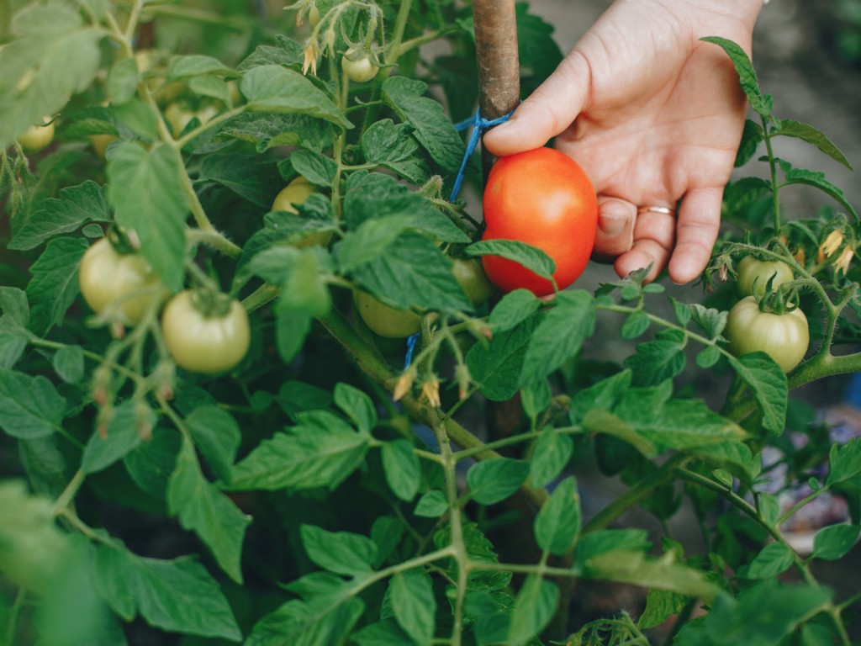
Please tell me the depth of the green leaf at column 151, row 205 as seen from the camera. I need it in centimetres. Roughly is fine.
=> 45 cm
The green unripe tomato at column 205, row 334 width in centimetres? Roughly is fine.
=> 4 cm
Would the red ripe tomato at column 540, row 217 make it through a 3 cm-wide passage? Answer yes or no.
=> no
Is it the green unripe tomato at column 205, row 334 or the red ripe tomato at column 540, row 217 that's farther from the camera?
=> the red ripe tomato
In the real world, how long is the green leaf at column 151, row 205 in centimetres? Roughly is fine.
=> 6 cm
